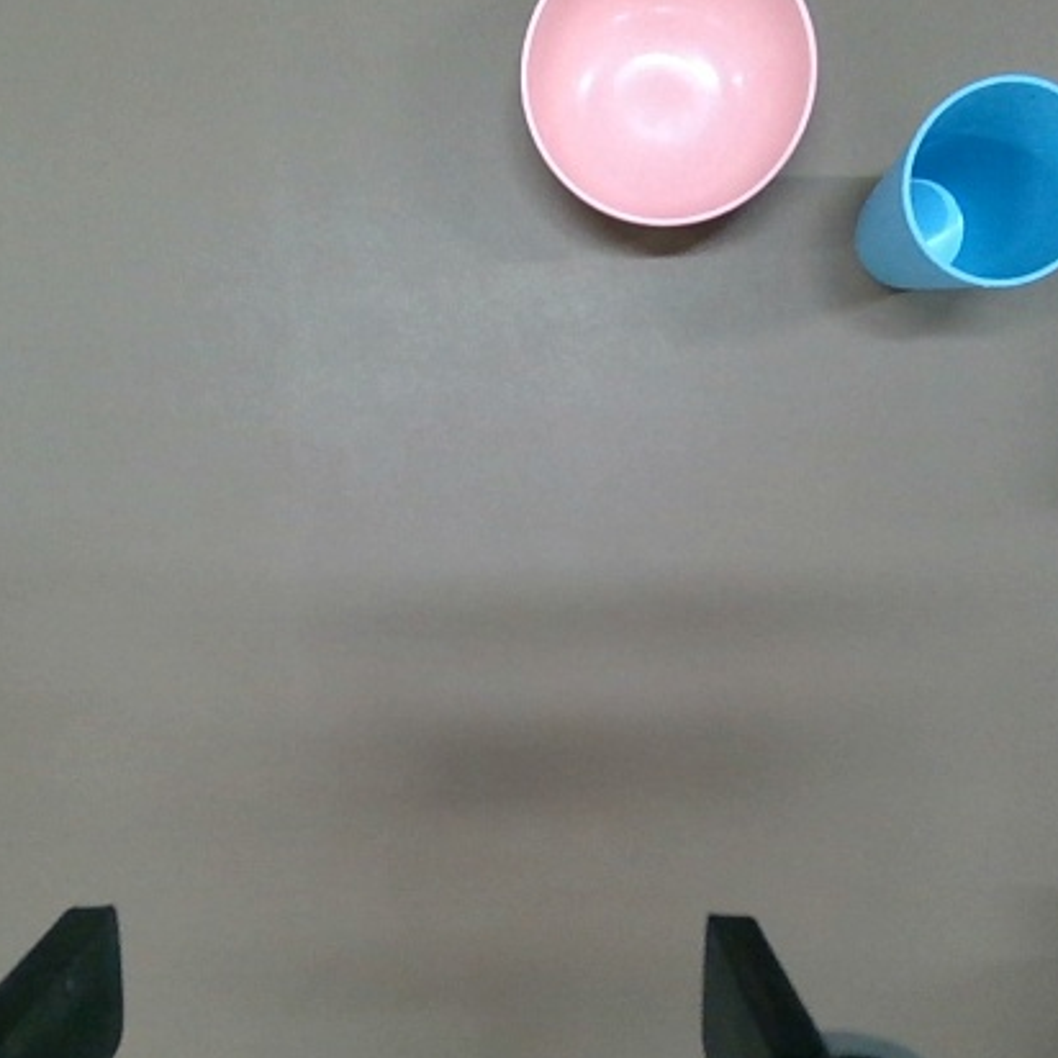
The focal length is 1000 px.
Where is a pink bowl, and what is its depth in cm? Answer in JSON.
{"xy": [666, 62], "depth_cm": 49.0}
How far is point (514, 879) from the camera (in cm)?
56.7
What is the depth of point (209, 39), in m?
0.51
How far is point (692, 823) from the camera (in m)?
0.56
